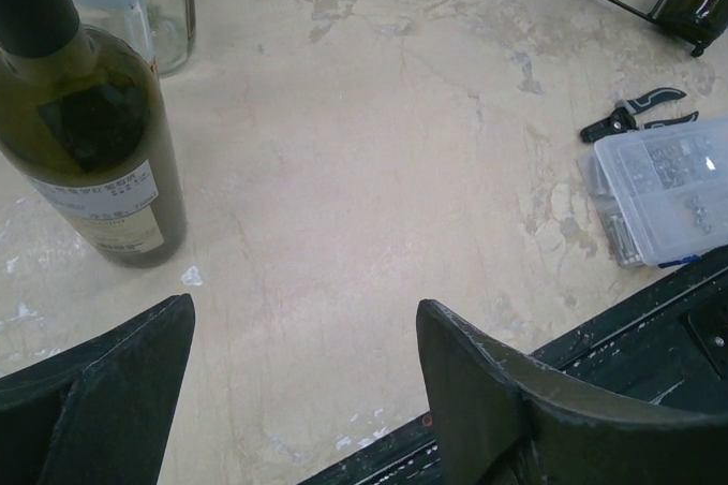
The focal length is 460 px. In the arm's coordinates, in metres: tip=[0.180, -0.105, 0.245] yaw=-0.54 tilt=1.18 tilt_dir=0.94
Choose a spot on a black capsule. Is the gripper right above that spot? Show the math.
Black capsule: pixel (26, 11)
Where the gripper would land: (256, 355)
Gap right in the picture: about -0.091 m
Gap up in the picture: about 0.083 m
Picture right, in the arm's axes = (cos(yaw), sin(yaw)) = (cos(-0.54), sin(-0.54)) = (0.858, -0.514)
Picture up, in the arm's axes = (-sin(yaw), cos(yaw)) = (0.514, 0.858)
Move = gap right * picture right + gap up * picture up = -0.091 * (0.858, -0.514) + 0.083 * (0.514, 0.858) = (-0.035, 0.118) m
Goal = tip + move = (0.180, -0.105) + (-0.035, 0.118) = (0.145, 0.013) m
Distance to move = sqrt((-0.035)^2 + 0.118^2) = 0.123 m
Lined up (within 0.02 m)? 0.123 >= 0.02, so no
